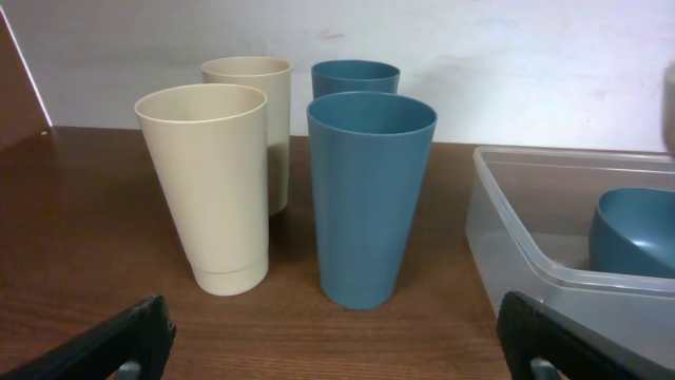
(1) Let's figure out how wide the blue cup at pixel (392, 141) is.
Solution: 7.4 cm
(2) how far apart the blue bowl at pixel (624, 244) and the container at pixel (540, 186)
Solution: 9.8 cm
